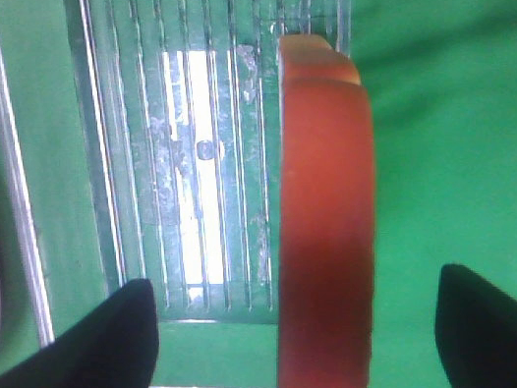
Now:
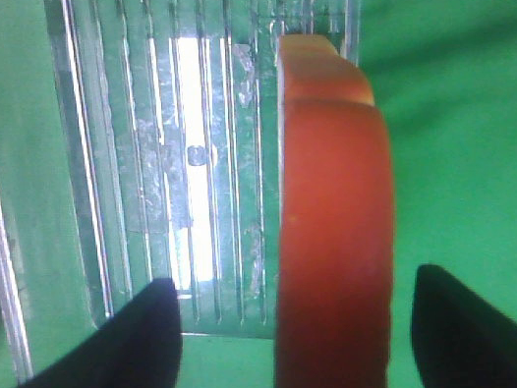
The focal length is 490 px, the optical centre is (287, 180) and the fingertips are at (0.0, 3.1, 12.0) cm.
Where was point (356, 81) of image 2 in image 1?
[346, 66]
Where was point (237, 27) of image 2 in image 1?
[241, 30]
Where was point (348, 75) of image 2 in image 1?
[339, 61]
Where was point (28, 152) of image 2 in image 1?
[52, 150]
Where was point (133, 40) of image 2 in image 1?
[146, 44]
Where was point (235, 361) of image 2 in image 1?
[244, 345]
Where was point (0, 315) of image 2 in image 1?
[28, 300]
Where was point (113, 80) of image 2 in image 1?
[128, 81]
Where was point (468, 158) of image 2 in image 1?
[458, 148]
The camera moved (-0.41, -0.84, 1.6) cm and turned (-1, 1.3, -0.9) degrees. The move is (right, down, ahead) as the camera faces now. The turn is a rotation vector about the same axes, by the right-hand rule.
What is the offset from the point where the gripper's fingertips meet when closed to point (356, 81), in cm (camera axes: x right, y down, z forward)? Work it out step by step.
Match in image 1: (346, 66)
Lens distortion: small
Without the rotation = (346, 66) rotated by (1, -1.3, 0.9) degrees = (337, 58)
Shift in y = 58 - 81 = -23 px
Pixels from centre = 58 - 180 = -122 px
Depth = (focal length × move down - pixels from centre × move ahead) / shift = (490 × (-0.84) - (-122) × 1.6) / (-23) = (-411.6 - (-195.2)) / (-23) = -216.4 / (-23) = 9.4 cm
Right of the camera = (x - centre x) × depth / focal length = (356 - 287) × 9.4 / 490 = 1.3 cm
Down from the camera = (y - centre y) × depth / focal length = (81 - 180) × 9.4 / 490 = -1.9 cm
From the fingertips = (right, down, depth) - fingertips = (1.3, -1.9, 9.4) - (0.0, 3.1, 12.0) = (1.3, -5.0, -2.6) cm
Between the fingers? no
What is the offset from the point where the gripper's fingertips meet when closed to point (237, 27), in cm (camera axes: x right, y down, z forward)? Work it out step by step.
Match in image 1: (241, 30)
Lens distortion: small
Without the rotation = (241, 30) rotated by (1, -1.3, 0.9) degrees = (232, 19)
Shift in y = 19 - 27 = -8 px, too small to triangulate
Depth by eye ≈ 20.3 cm
Right of the camera = (x - centre x) × depth / focal length = (237 - 287) × 20.3 / 490 = -2.1 cm
Down from the camera = (y - centre y) × depth / focal length = (27 - 180) × 20.3 / 490 = -6.3 cm
From the fingertips = (right, down, depth) - fingertips = (-2.1, -6.3, 20.3) - (0.0, 3.1, 12.0) = (-2.1, -9.4, 8.3) cm
Between the fingers? no
